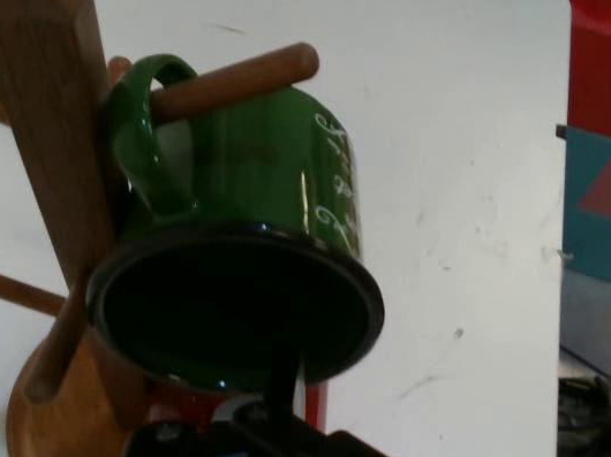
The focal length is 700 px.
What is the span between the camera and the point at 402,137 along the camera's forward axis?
558 millimetres

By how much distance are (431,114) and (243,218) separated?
0.416 meters

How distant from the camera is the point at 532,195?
1.754 feet

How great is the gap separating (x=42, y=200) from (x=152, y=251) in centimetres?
4.1

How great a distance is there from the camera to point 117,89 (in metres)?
0.188

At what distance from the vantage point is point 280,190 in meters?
0.195

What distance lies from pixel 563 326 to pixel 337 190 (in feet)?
3.279

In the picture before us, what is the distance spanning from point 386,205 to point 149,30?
0.846ft

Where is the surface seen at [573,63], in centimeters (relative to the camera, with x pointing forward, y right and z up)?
(82.6, 31.7, 19.6)

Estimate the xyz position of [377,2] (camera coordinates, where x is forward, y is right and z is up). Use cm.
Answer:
(64.3, 6.6, 20.7)

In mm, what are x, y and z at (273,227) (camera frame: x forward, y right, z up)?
(185, -8, 0)

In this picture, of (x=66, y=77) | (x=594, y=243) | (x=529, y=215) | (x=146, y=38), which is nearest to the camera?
(x=66, y=77)

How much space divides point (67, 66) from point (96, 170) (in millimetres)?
38

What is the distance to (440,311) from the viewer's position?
474mm

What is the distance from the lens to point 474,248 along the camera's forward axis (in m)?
0.504

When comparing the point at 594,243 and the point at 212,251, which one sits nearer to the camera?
the point at 212,251

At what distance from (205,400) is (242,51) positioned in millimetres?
375

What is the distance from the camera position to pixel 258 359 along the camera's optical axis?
24.0 cm

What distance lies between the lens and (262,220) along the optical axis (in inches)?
7.32

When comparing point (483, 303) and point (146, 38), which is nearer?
point (483, 303)

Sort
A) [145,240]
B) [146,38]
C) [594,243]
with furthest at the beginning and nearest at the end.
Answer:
[594,243], [146,38], [145,240]

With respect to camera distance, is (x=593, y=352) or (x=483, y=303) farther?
(x=593, y=352)

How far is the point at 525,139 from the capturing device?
0.565 meters
